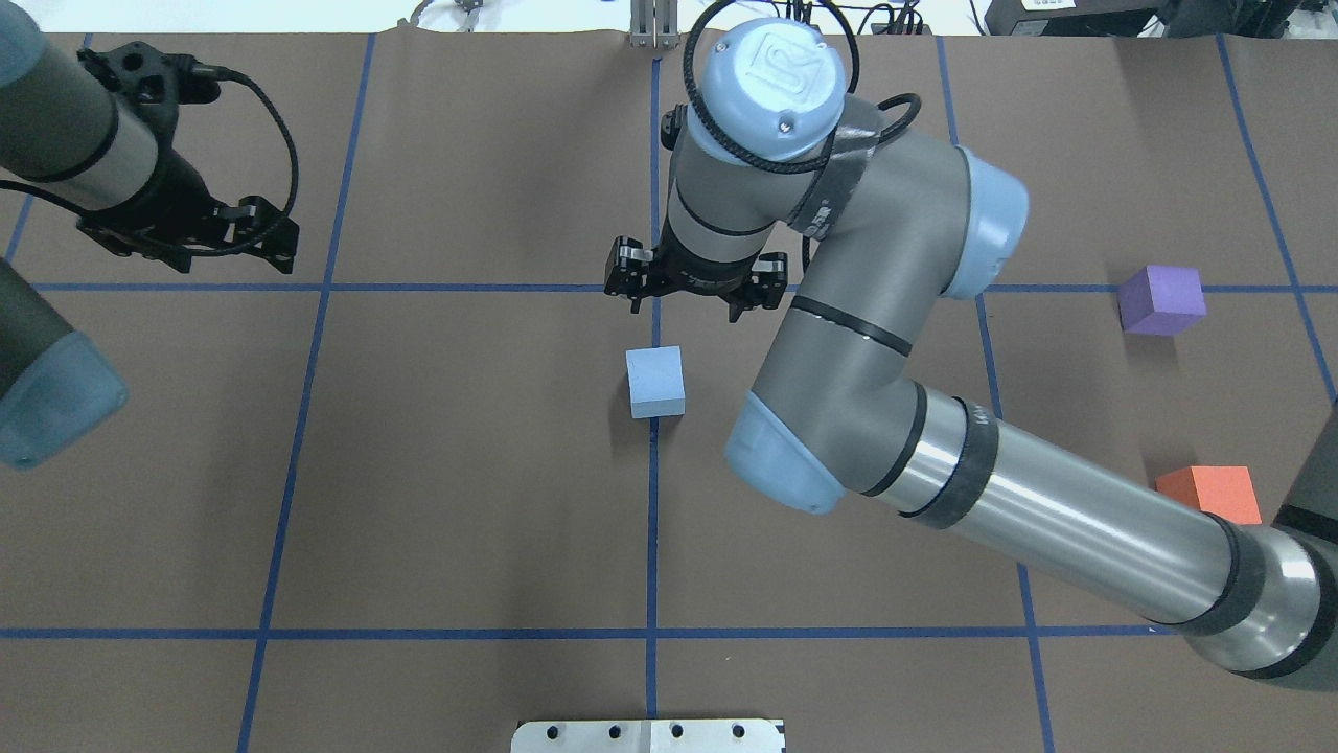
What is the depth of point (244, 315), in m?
0.89
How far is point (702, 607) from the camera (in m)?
0.77
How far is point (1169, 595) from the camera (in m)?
0.43
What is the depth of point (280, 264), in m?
0.64
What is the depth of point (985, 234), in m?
0.39
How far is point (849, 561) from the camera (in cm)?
78.8
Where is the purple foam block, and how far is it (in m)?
(1161, 301), 0.834 m
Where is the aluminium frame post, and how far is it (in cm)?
(653, 23), 99.2 cm
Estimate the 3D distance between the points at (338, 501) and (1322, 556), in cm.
84.3
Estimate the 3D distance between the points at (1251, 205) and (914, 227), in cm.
84.8
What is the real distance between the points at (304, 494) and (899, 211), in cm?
70.0
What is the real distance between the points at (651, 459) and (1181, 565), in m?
0.51
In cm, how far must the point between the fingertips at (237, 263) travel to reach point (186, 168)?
14.2
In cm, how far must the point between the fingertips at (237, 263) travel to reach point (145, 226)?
14.6
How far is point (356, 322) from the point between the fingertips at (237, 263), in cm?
22.6
